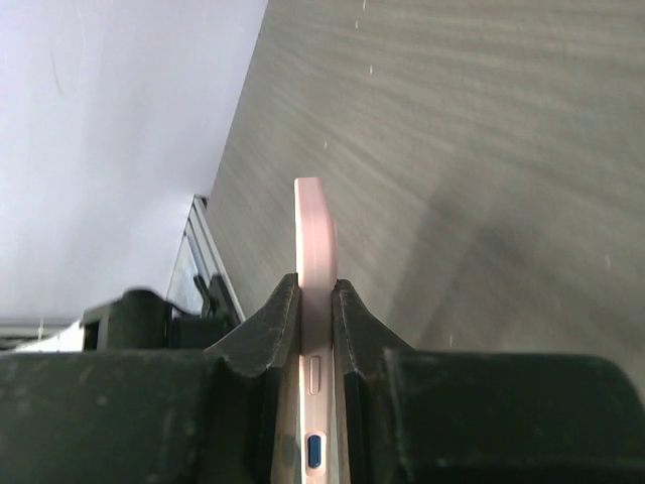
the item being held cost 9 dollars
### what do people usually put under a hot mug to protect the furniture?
a coaster

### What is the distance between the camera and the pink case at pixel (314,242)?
around 5.0 inches

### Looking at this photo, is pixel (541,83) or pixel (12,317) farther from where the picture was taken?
pixel (12,317)

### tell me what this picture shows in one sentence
a dark gripper is holding a slim pink item that looks like a phone case, seen edge-on over a grey-brown wood-grain surface.

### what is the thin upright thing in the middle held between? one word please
jaws

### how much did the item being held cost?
9 dollars

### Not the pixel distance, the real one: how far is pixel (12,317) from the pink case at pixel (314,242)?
around 29.7 inches

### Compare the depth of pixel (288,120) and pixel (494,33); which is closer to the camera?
pixel (494,33)

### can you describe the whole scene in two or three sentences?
two dark gripper fingers come in from the bottom and pinch a slim pink item with a small dark blue opening near its lower end. behind it is a grey-brown wood-grain surface with a soft shadow on it. on the left there's a plain whitish area, with some blurry black and metallic-looking parts below it.

